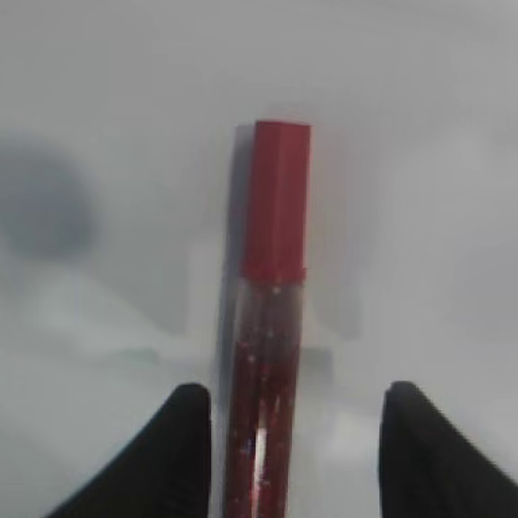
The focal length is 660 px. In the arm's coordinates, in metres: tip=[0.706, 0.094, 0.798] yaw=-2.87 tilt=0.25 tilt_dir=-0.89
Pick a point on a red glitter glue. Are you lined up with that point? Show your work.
Red glitter glue: pixel (271, 359)
Where the gripper would land: (303, 385)
Gap right in the picture ~ -0.006 m
Gap up in the picture ~ 0.007 m
Picture right, in the arm's axes = (cos(yaw), sin(yaw)) = (cos(-2.87), sin(-2.87)) = (-0.963, -0.268)
Picture up, in the arm's axes = (-sin(yaw), cos(yaw)) = (0.268, -0.963)
Move = gap right * picture right + gap up * picture up = -0.006 * (-0.963, -0.268) + 0.007 * (0.268, -0.963) = (0.008, -0.005) m
Target = tip + move = (0.706, 0.094) + (0.008, -0.005) = (0.714, 0.089) m
Distance to move = sqrt(0.008**2 + (-0.005)**2) = 0.009 m
Lined up (within 0.02 m)? 0.009 < 0.02, so yes
